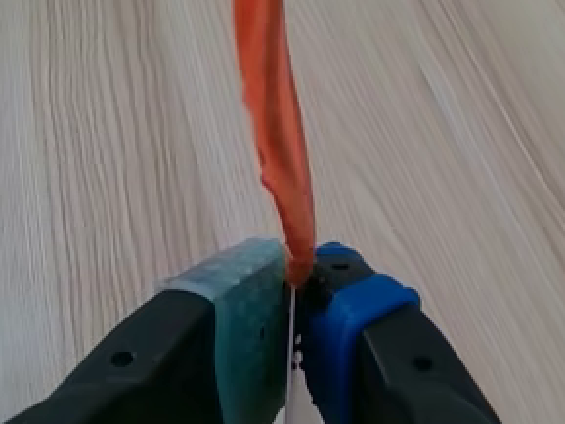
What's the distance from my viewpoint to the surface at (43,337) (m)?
About 0.368 m.

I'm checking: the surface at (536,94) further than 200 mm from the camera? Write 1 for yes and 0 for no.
1

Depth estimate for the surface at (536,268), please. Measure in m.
About 0.372 m.

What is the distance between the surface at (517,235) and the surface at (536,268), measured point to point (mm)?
About 22 mm.

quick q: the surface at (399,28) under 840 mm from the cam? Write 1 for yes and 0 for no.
1

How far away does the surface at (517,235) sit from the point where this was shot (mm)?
About 385 mm.

